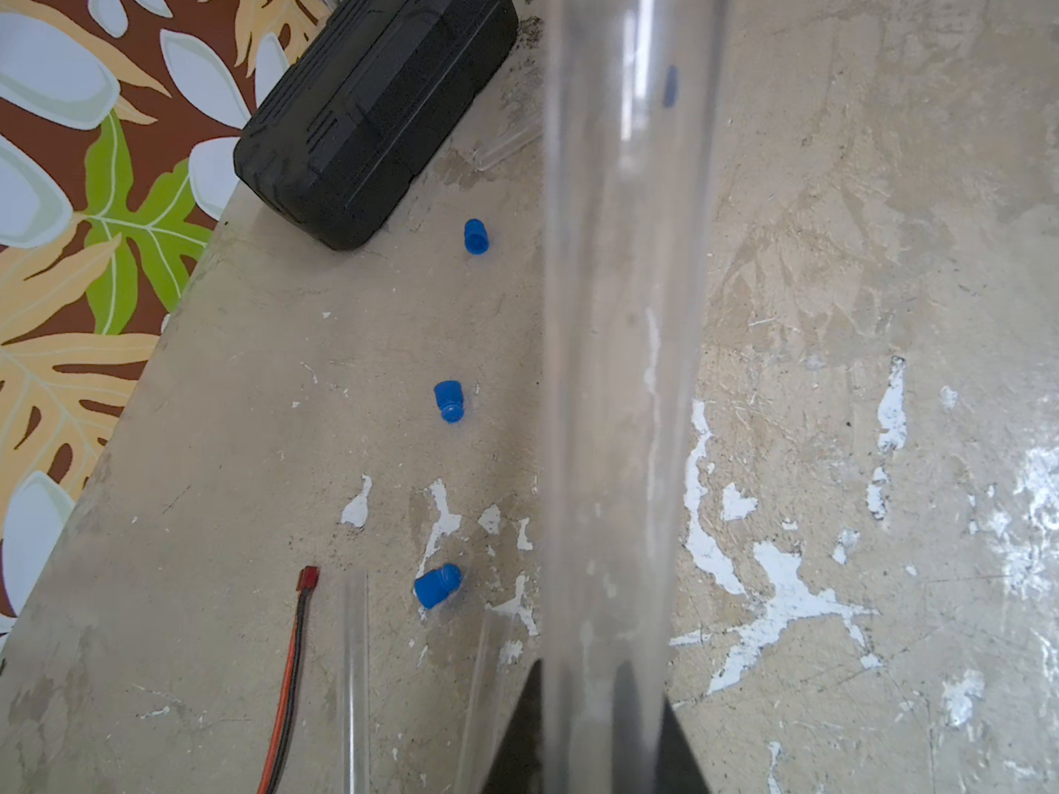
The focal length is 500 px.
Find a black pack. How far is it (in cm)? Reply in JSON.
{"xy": [353, 121], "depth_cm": 35.6}
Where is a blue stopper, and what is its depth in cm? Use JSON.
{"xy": [437, 582], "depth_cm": 25.5}
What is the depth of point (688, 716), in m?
0.203
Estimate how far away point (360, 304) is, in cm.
38.0
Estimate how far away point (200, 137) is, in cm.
52.6
